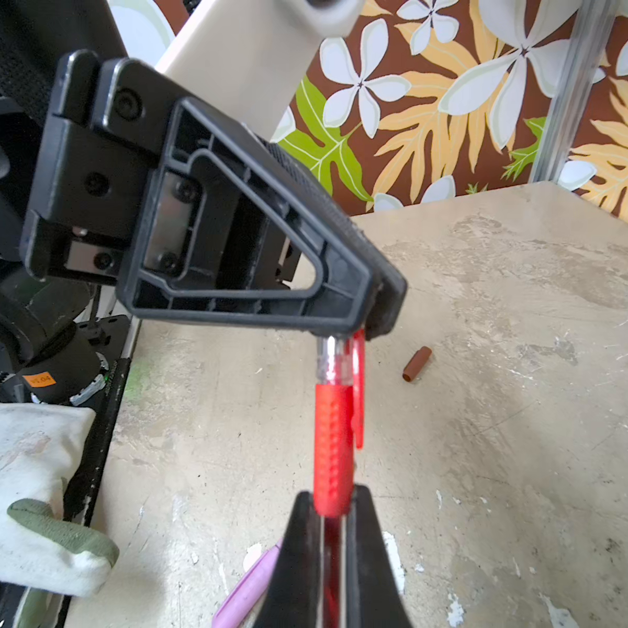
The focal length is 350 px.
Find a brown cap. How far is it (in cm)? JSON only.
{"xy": [418, 360], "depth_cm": 35.4}
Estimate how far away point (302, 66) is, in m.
0.14
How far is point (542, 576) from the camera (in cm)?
22.8
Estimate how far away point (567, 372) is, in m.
0.34
